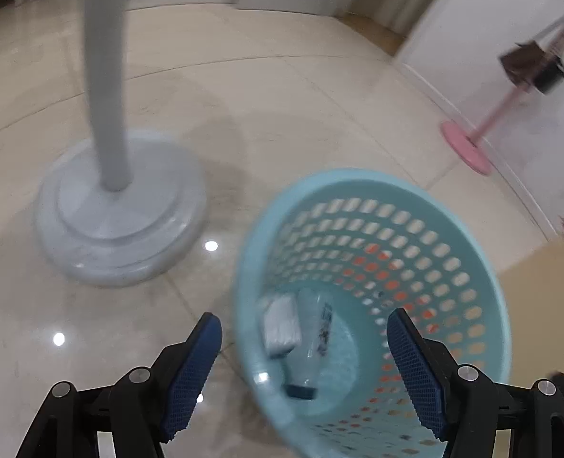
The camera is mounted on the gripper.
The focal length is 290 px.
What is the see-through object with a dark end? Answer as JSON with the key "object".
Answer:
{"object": "bottle"}
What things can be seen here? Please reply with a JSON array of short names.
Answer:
["light blue perforated basket", "clear bottle with a dark cap", "small white object", "grey round-based stand", "pink round-based stand", "shiny tiled floor", "gripper fingers"]
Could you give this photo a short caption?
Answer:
Items inside a basket on a tiled floor
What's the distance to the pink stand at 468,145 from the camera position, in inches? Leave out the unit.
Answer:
48.8
